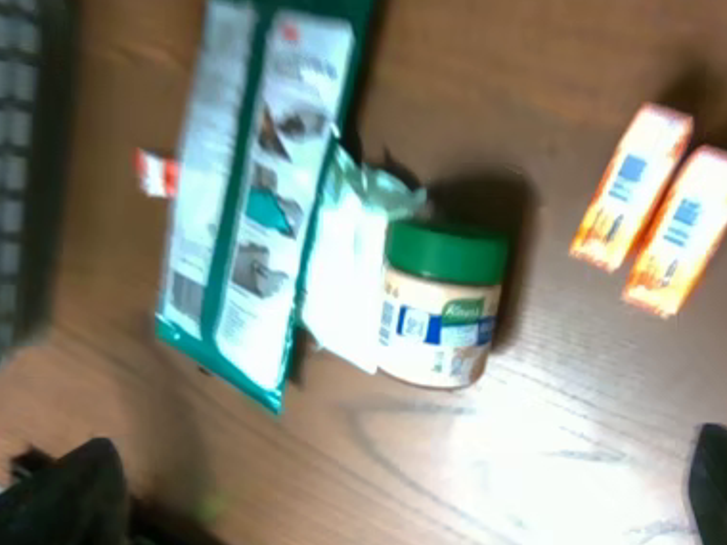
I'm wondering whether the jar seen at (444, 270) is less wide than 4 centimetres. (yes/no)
No.
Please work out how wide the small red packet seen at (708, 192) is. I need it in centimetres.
2.7 centimetres.
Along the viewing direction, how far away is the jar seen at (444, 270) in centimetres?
31.7 centimetres.
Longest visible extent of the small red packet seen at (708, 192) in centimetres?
7.5 centimetres.
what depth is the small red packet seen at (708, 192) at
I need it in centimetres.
26.9 centimetres.
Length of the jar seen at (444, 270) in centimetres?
8.5 centimetres.
